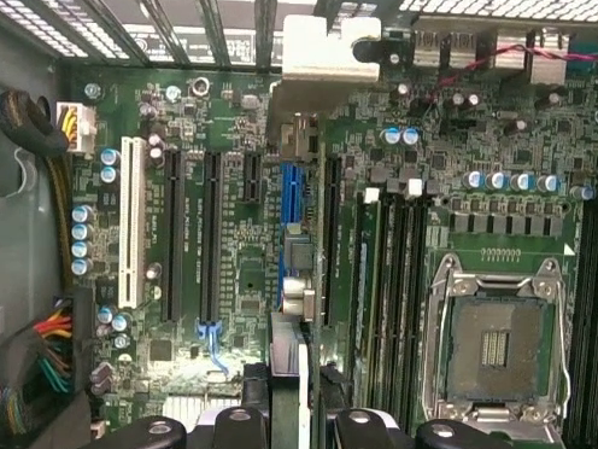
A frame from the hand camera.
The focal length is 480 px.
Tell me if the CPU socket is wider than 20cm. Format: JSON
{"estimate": false}
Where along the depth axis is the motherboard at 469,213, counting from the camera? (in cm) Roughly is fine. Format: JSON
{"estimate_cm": 25}
